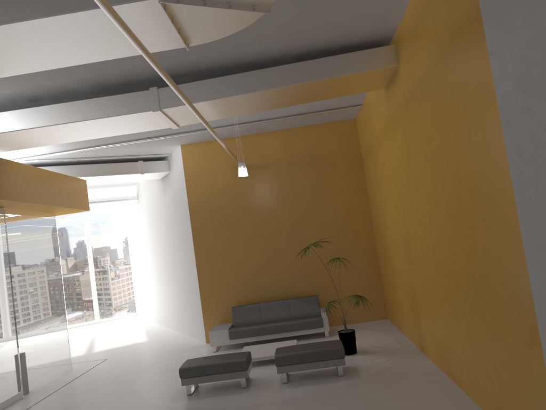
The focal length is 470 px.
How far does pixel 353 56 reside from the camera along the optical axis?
20.7ft

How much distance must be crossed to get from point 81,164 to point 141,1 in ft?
27.2

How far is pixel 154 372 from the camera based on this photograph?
8546 mm

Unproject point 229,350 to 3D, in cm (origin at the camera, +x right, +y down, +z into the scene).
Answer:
(-87, 291, 947)

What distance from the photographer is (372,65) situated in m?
6.27

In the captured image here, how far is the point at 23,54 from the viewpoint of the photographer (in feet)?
14.6

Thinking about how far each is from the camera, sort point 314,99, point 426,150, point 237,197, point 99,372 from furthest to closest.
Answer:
1. point 237,197
2. point 99,372
3. point 314,99
4. point 426,150

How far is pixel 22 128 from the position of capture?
6507mm

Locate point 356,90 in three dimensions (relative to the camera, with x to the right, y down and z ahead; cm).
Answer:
(126, -171, 707)

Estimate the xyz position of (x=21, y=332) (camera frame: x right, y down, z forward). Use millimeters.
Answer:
(-4414, 2233, 8302)

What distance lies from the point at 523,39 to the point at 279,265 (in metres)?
7.79

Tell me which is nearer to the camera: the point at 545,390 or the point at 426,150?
the point at 545,390

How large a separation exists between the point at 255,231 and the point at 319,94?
4398mm

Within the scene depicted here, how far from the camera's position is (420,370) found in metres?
6.50

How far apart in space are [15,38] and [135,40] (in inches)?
48.6

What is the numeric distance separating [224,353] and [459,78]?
699 cm

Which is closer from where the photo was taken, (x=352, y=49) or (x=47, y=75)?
(x=47, y=75)

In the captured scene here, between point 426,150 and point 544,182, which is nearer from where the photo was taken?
point 544,182

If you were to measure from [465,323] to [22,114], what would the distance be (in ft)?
20.4

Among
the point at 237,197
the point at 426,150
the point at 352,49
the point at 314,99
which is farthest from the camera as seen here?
the point at 237,197

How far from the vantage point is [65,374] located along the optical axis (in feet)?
30.9

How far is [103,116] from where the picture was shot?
6451mm

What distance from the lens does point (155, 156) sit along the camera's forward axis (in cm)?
1168
